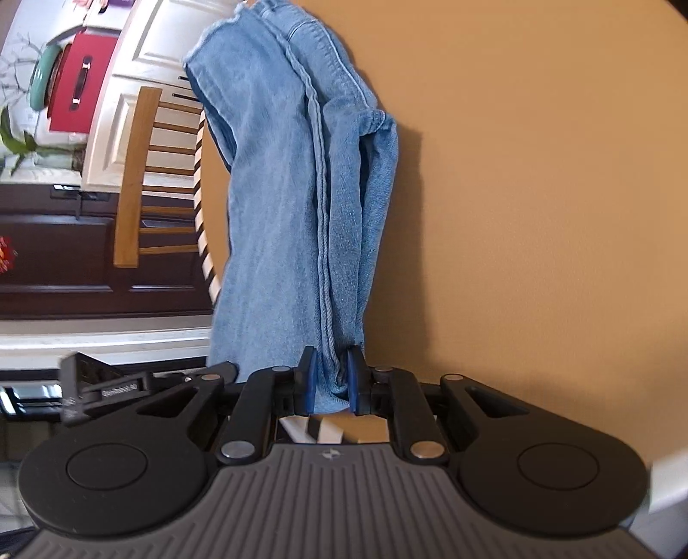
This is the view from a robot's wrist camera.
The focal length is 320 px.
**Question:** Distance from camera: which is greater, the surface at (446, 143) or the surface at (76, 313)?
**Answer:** the surface at (76, 313)

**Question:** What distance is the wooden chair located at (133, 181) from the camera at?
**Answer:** 66cm

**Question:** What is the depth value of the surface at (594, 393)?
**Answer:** 12cm

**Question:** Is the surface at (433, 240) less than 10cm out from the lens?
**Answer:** nope

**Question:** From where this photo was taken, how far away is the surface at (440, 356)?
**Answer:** 19cm

